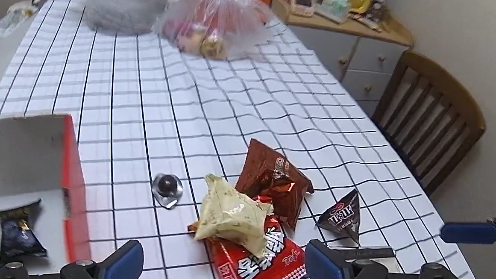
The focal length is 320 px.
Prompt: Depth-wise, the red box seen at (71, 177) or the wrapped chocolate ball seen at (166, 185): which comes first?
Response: red box

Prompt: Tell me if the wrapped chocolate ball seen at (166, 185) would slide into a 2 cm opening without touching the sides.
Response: No

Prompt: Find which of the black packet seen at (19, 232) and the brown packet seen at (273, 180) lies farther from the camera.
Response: brown packet

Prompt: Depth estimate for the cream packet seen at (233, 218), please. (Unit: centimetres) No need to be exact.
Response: 28

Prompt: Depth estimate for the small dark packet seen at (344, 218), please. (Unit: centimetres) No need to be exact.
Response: 35

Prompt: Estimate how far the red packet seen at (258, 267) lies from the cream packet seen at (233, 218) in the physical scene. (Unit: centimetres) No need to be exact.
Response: 6

